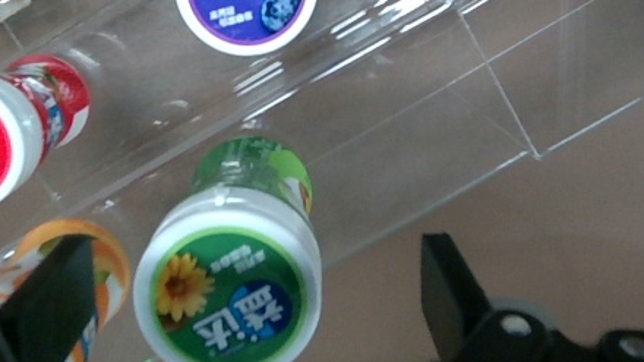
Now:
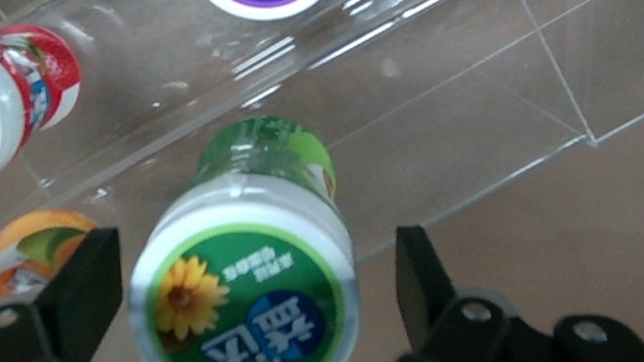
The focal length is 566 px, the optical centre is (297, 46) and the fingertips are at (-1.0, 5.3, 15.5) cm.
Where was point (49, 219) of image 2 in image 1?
[64, 226]
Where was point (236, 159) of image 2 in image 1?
[225, 173]
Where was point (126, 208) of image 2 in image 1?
[131, 216]
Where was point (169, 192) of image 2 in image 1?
[167, 202]
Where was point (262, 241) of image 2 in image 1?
[241, 240]
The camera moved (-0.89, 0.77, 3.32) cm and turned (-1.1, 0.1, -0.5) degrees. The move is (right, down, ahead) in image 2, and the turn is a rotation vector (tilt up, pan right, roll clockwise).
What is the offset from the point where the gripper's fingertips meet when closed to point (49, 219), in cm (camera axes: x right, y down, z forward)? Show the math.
Match in image 1: (64, 226)
Lens distortion: small
Without the rotation = (64, 226) rotated by (1.1, -0.1, 0.5) degrees = (63, 212)
Parallax in x = 63 - 49 = 14 px
Pixels from centre = 63 - 297 = -234 px
Depth = (focal length * move right - pixels from centre * move ahead) / parallax = (566 * (-0.89) - (-234) * 3.32) / 14 = (-503.74 - (-776.88)) / 14 = 273.14 / 14 = 19.5 cm
Right of the camera = (x - centre x) * depth / focal length = (49 - 297) * 19.5 / 566 = -8.5 cm
Down from the camera = (y - centre y) * depth / focal length = (219 - 46) * 19.5 / 566 = 6.0 cm
Offset = (right, down, depth) - fingertips = (-8.5, 6.0, 19.5) - (-1.0, 5.3, 15.5) = (-7.5, 0.7, 4.0) cm
Between the fingers? no
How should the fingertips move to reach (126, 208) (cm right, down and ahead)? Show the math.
Match in image 1: (131, 216)
Lens distortion: small
Without the rotation = (131, 216) rotated by (1.1, -0.1, 0.5) degrees = (129, 203)
Parallax in y = 203 - 208 = -5 px, too small to triangulate
Estimated depth: about 22.5 cm
Right of the camera = (x - centre x) * depth / focal length = (126 - 297) * 22.5 / 566 = -6.8 cm
Down from the camera = (y - centre y) * depth / focal length = (208 - 46) * 22.5 / 566 = 6.4 cm
Offset = (right, down, depth) - fingertips = (-6.8, 6.4, 22.5) - (-1.0, 5.3, 15.5) = (-5.8, 1.1, 7.0) cm
Between the fingers? no
